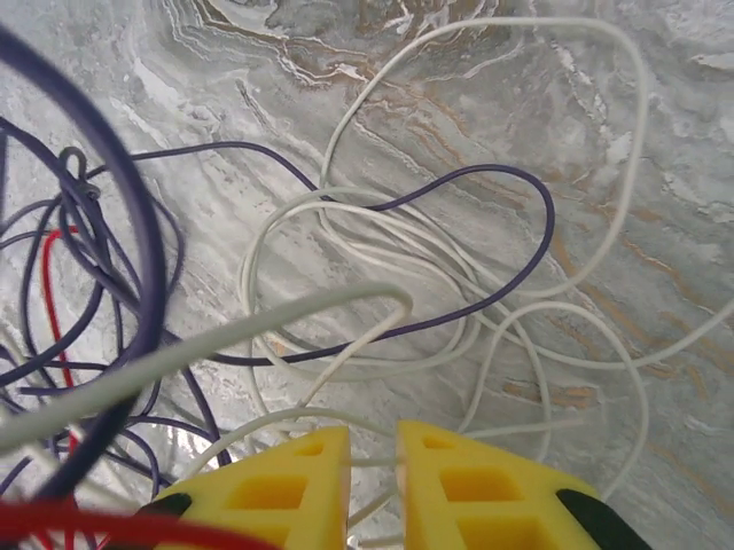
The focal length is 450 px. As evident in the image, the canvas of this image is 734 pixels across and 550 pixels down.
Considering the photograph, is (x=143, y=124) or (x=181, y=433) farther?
(x=143, y=124)

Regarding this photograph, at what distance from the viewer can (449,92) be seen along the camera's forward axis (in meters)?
0.137

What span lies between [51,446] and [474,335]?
137 millimetres

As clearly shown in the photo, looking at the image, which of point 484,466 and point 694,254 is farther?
point 694,254

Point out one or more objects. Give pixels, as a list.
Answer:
- white cable (344, 207)
- dark cable (147, 215)

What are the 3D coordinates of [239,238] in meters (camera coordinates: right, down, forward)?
(-0.041, -0.012, 0.143)

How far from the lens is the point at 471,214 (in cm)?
13.0

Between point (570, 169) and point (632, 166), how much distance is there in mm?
16

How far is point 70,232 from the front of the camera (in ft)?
0.506

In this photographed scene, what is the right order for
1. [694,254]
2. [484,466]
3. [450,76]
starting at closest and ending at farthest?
[484,466], [694,254], [450,76]

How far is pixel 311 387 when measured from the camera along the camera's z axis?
0.131m

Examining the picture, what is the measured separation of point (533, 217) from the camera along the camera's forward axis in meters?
0.126

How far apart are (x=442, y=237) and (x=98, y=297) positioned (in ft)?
0.377

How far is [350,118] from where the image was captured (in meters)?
0.142

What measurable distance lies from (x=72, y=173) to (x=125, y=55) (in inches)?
1.88

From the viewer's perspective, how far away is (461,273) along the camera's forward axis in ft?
0.419

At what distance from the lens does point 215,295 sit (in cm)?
14.1

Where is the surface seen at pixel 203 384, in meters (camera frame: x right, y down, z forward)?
(-0.051, 0.034, 0.137)
